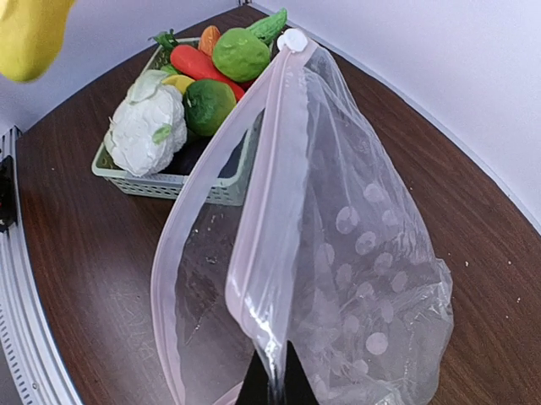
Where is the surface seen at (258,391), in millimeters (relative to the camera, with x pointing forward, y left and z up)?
(62, 4, -49)

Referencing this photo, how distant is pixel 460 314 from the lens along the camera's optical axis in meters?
0.30

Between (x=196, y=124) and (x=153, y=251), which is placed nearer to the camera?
(x=196, y=124)

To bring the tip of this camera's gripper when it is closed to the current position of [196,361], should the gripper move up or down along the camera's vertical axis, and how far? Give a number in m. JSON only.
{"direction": "down", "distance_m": 0.139}

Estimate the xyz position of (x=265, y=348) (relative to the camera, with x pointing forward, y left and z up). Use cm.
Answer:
(7.6, 0.3, -4.3)

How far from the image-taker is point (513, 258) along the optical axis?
32.5cm

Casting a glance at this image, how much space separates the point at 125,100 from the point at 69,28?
42.1cm

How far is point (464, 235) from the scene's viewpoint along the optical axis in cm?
34.7

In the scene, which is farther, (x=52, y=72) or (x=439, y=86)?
(x=52, y=72)

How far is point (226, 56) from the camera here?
0.34 metres

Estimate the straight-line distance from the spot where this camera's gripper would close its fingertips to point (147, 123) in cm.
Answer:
27.0

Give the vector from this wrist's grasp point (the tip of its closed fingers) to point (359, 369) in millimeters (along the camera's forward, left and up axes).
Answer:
(179, -93, -132)

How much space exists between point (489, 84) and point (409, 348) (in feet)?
1.29

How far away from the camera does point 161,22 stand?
0.59 meters

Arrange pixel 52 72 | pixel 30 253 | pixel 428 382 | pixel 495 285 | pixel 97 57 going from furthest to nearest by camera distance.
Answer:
1. pixel 97 57
2. pixel 52 72
3. pixel 30 253
4. pixel 495 285
5. pixel 428 382

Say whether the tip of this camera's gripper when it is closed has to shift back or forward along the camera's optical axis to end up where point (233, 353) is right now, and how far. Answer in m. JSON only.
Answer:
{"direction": "forward", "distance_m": 0.210}

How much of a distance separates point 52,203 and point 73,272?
0.488 ft

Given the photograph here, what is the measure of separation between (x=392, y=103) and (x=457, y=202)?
20.8 centimetres

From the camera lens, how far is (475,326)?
11.41 inches

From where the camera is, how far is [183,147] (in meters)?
0.35

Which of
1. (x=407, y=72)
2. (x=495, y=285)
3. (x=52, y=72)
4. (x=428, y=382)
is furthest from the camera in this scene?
(x=52, y=72)

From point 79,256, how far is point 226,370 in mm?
272

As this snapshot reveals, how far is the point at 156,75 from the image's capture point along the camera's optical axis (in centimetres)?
29.8

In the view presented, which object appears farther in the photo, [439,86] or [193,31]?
[193,31]

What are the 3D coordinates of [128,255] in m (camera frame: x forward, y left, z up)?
(0.358, 0.203, -0.076)

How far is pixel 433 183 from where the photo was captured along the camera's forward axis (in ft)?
1.27

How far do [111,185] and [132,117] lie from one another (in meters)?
0.18
